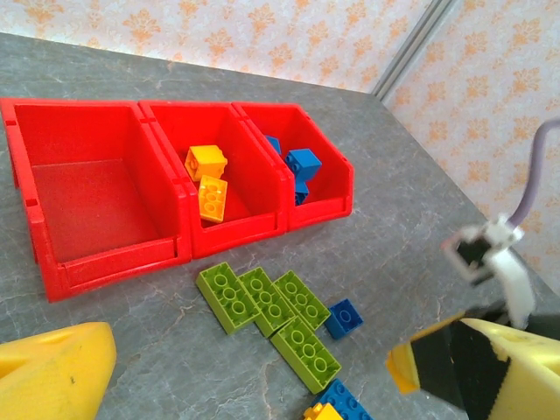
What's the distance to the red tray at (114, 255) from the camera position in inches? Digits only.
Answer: 11.1
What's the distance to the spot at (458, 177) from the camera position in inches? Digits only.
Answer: 31.6
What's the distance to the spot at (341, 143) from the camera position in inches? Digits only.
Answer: 26.2
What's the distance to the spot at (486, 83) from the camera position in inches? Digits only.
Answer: 29.0
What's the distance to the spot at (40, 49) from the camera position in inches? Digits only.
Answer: 19.2
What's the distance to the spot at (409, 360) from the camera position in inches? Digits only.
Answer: 10.5
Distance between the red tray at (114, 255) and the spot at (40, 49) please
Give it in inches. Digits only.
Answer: 15.5
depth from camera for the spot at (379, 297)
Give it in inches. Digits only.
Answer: 17.2
